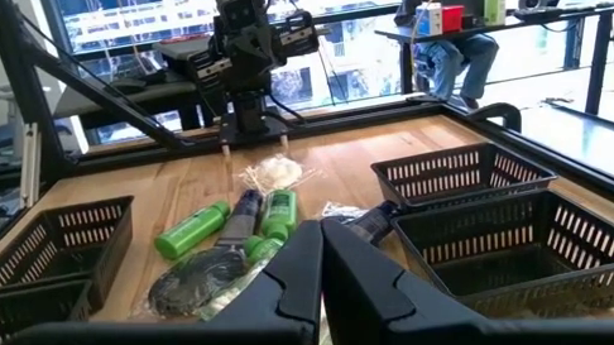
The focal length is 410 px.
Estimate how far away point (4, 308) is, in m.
0.328
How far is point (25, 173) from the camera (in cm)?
65.6
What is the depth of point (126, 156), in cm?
75.7
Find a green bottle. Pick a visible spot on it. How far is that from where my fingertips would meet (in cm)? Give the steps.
Where the fingertips would meet: pixel (325, 233), depth ≈ 10.9 cm
Green bottle: pixel (204, 224), depth ≈ 47.0 cm
Ahead = object depth - fingertip depth = 47.0 - 10.9 = 36.1 cm
Right of the fingertips ≈ -10.4 cm
Down from the fingertips ≈ 5.1 cm
Distance = √(ahead² + right² + down²) = √(36.1² + (-10.4)² + 5.1²) = 37.9 cm
